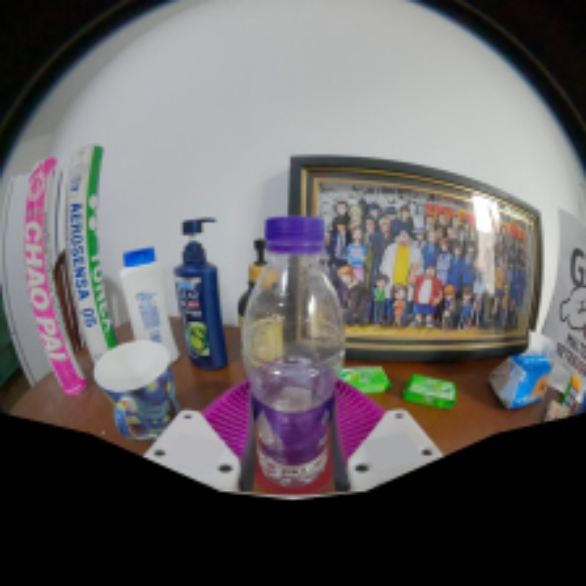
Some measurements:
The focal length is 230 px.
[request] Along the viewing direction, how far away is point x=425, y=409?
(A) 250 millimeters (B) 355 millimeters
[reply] A
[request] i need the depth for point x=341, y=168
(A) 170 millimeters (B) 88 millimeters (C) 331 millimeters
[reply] C
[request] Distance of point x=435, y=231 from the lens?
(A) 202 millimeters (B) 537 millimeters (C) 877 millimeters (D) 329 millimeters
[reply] D
